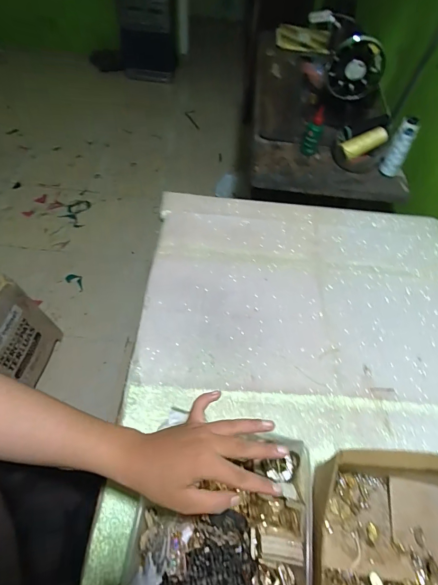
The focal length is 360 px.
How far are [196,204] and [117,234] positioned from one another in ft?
3.346

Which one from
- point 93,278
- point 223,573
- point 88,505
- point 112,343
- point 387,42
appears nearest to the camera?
point 223,573

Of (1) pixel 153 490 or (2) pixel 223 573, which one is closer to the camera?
(1) pixel 153 490

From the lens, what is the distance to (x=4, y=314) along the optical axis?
3.359 feet

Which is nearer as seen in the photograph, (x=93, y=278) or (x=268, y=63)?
(x=268, y=63)

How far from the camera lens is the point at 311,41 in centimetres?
118.3

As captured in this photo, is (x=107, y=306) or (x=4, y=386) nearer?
(x=4, y=386)

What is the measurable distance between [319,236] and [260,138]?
349mm

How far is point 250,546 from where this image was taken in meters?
0.424

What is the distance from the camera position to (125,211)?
1760 millimetres

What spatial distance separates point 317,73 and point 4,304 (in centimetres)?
111.5

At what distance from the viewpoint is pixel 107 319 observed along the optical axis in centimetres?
144.0

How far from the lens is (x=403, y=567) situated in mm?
424

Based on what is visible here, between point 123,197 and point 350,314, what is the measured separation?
1.438m

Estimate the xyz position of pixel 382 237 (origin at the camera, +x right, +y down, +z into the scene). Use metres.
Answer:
(0.337, -0.113, 0.732)

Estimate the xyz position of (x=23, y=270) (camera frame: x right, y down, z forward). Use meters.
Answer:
(-0.828, -0.092, 1.535)

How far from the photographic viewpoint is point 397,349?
60.6 centimetres

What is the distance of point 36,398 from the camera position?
0.355m

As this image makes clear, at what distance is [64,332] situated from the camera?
1380mm

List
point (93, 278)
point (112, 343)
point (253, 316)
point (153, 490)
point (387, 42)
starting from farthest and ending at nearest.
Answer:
point (93, 278) > point (112, 343) > point (387, 42) > point (253, 316) > point (153, 490)

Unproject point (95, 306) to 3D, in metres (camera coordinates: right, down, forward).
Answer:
(-0.503, 0.054, 1.469)

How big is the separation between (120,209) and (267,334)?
53.97 inches

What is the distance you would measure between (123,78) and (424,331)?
2.412 meters
